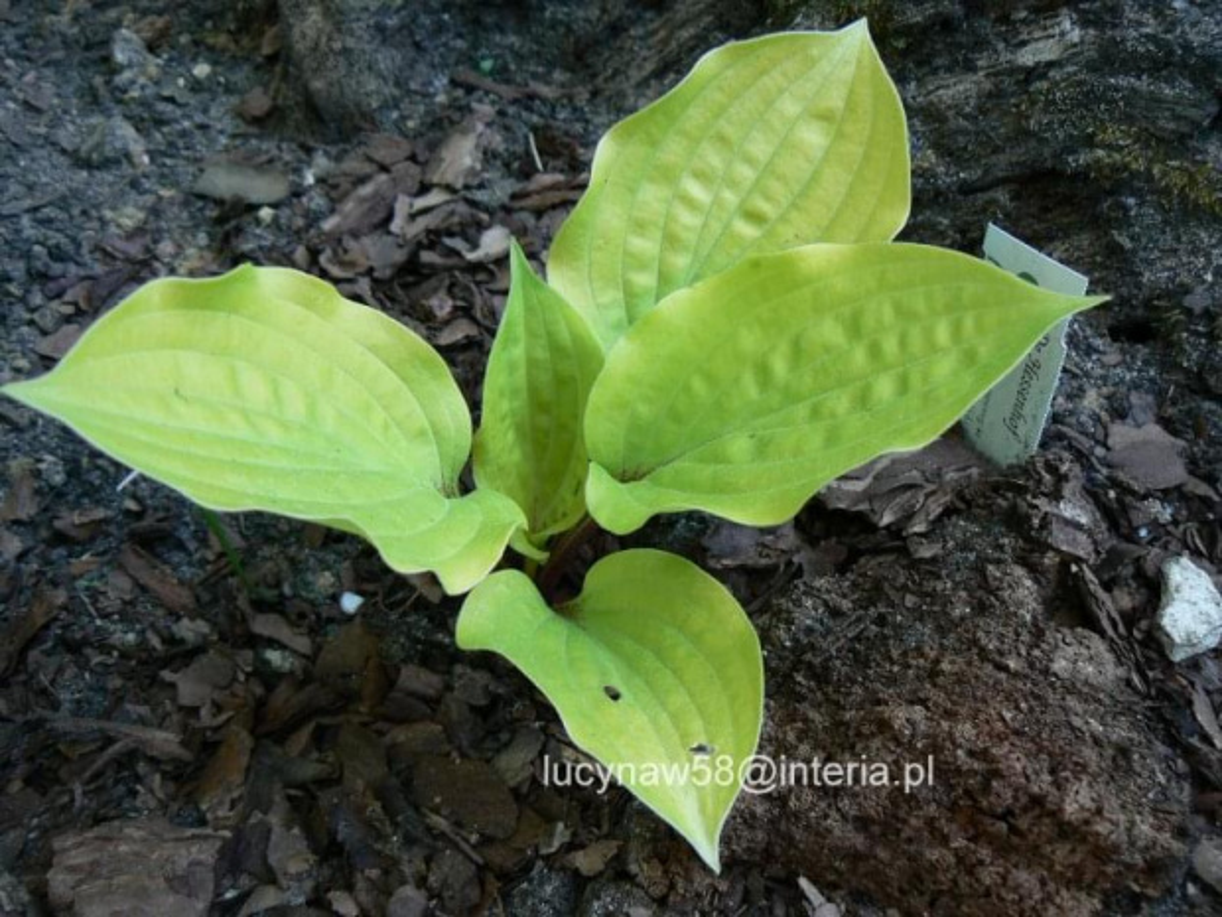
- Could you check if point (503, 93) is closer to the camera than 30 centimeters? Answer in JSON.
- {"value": false}
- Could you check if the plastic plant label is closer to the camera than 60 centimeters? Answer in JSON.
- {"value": true}
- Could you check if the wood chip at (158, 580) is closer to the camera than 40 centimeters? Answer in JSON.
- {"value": false}
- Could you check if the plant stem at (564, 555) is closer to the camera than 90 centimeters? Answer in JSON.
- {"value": true}
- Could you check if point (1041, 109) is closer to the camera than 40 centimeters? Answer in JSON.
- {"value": false}
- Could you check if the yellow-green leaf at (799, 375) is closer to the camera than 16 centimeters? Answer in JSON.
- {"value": false}
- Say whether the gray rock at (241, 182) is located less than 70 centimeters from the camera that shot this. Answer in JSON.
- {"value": true}
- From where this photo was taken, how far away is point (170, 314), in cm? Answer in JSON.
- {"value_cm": 38.3}
